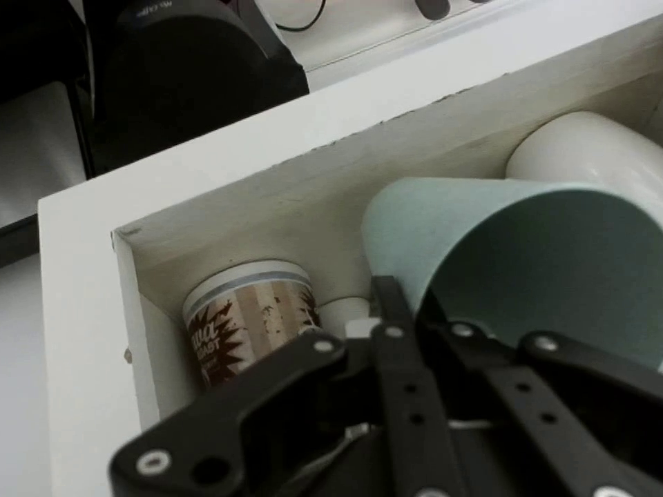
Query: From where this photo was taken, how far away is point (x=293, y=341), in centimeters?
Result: 12.2
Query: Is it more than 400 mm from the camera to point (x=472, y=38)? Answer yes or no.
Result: no
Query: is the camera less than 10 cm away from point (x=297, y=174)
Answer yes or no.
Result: no
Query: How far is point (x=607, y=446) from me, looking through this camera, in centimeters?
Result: 10.9
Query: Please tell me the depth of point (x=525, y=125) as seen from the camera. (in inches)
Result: 11.7
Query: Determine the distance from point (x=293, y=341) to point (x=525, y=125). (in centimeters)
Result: 23.3
